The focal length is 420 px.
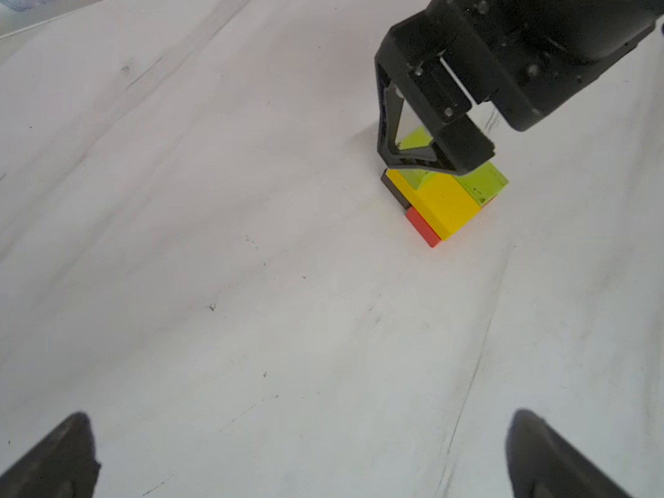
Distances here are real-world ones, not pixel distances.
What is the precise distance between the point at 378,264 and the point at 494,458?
4.97 inches

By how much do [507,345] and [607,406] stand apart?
6.7cm

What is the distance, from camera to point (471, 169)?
18.8 cm

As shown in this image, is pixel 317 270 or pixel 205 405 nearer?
pixel 205 405

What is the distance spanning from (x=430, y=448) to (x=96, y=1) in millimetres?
436

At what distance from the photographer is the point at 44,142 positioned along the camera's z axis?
0.978 feet

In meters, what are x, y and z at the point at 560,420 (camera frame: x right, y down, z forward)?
(0.140, 0.096, 0.285)

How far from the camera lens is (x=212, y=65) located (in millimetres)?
337

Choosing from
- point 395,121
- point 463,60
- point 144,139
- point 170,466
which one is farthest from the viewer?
point 144,139

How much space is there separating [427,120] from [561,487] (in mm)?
136

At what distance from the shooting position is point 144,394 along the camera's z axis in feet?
0.850

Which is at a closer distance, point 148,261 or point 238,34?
point 148,261

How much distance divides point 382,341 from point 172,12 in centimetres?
31.4

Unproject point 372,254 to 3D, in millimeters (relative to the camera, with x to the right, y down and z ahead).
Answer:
(27, 1, 303)

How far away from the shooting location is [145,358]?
26.4 centimetres

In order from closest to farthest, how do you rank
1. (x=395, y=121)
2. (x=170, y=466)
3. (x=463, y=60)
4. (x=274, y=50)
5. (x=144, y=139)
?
(x=463, y=60) < (x=395, y=121) < (x=170, y=466) < (x=144, y=139) < (x=274, y=50)

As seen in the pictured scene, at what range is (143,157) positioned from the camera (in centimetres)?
30.4

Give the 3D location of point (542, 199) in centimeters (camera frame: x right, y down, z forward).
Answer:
(15.9, -3.7, 33.3)

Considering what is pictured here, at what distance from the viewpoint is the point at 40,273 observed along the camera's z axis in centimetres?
27.1

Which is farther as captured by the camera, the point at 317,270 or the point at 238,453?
the point at 317,270

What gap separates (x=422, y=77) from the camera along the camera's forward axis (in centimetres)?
18.1

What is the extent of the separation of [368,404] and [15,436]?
0.679 ft

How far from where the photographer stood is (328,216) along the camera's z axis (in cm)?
30.8
